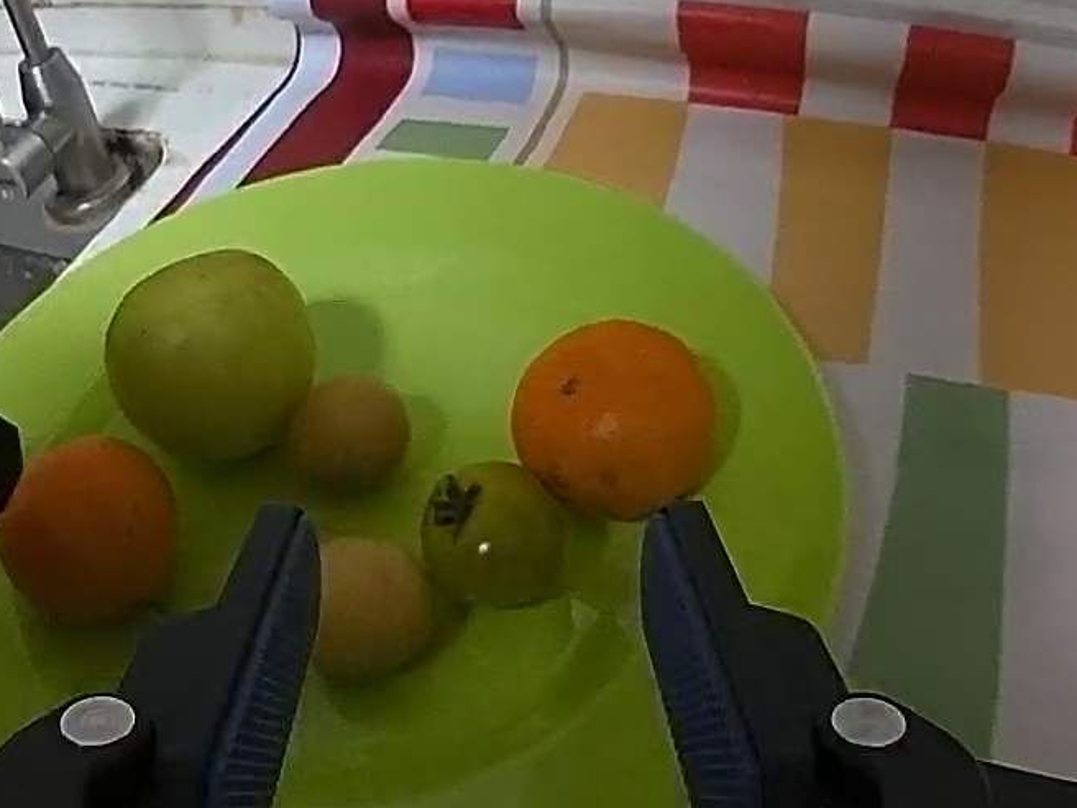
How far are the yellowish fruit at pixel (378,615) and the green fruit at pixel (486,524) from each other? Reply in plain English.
Straight line: 0.027 m.
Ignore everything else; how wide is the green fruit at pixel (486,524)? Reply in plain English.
Roughly 0.028 m.
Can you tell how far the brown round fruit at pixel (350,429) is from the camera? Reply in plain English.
Somewhere near 0.221 m.
